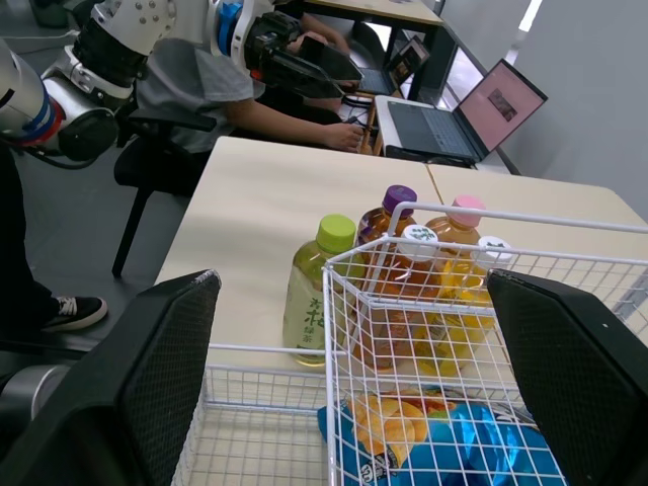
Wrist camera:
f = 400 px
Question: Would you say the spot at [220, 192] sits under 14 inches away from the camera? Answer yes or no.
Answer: No

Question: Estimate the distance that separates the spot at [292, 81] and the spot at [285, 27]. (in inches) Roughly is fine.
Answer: ~2 inches

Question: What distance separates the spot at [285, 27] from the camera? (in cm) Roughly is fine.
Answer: Somewhere near 37 centimetres.

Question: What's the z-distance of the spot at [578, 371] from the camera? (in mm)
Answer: Roughly 68 millimetres.

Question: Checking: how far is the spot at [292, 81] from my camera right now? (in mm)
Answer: Close to 377 millimetres.

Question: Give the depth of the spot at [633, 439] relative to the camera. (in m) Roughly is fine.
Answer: I'd estimate 0.06 metres.

